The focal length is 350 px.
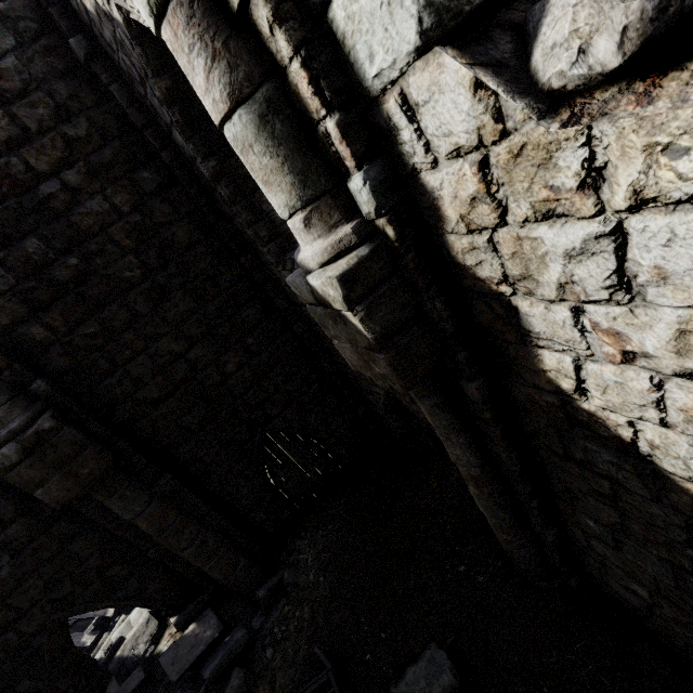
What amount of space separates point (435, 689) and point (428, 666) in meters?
0.28

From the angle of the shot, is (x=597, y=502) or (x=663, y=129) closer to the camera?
(x=663, y=129)

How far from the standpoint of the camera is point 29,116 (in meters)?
5.05

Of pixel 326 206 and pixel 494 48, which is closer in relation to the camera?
pixel 494 48

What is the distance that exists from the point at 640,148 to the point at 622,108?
170 mm

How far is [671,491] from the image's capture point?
241 centimetres

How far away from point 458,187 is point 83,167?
243 inches

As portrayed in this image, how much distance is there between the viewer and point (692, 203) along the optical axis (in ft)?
4.17

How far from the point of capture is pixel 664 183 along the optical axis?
1294mm

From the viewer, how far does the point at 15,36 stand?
4.84m

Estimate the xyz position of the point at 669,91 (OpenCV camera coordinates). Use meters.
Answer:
(1.13, -0.89, 1.21)

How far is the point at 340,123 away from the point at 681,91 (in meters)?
1.57

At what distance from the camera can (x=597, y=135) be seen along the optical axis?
1.35 metres

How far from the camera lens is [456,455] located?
4.06m

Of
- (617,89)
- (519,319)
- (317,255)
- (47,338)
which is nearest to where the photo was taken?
(617,89)

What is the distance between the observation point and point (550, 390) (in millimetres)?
2693

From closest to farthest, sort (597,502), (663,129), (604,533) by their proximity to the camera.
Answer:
(663,129) → (597,502) → (604,533)

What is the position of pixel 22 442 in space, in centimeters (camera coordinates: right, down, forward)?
(-476, 141, 509)

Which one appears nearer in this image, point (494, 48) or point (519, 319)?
point (494, 48)

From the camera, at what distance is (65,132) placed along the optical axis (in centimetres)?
527

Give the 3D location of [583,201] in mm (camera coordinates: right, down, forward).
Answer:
(1062, -649, 1556)

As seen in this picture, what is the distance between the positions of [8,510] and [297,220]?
23.7 ft

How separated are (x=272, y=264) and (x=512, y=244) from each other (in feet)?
15.5
